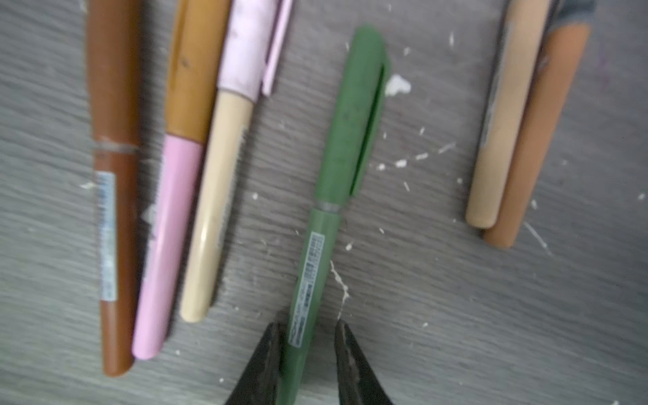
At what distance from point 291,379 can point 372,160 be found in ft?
0.28

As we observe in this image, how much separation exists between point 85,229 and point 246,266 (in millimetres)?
63

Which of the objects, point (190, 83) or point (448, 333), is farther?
point (448, 333)

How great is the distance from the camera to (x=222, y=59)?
0.08 meters

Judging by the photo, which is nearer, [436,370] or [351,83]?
[351,83]

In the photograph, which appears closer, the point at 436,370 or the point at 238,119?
the point at 238,119

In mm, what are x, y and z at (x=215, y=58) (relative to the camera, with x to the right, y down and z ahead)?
(-31, -45, 75)

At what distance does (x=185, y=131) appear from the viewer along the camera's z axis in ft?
0.25

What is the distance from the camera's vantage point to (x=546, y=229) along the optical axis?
0.331 feet

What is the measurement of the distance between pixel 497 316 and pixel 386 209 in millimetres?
71

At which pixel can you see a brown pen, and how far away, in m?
(112,176), 0.077 m

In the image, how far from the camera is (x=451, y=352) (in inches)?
4.10

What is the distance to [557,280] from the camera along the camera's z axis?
10.4cm

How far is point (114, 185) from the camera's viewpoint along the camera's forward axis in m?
0.08

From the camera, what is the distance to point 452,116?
9.3 cm

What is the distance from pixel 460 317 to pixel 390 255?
4.4cm

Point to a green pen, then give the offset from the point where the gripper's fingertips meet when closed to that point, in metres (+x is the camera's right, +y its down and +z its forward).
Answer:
[308, 267], offset (0.000, -0.029, -0.010)

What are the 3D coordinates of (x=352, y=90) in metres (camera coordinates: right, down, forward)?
(0.014, -0.036, 0.078)

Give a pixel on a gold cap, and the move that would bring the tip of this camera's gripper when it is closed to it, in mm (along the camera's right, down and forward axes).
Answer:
(196, 70), offset (-36, -91, -20)

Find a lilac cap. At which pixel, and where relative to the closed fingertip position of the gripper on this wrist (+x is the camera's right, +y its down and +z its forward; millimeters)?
(245, 52), offset (-20, -97, -20)

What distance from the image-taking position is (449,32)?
3.50 inches
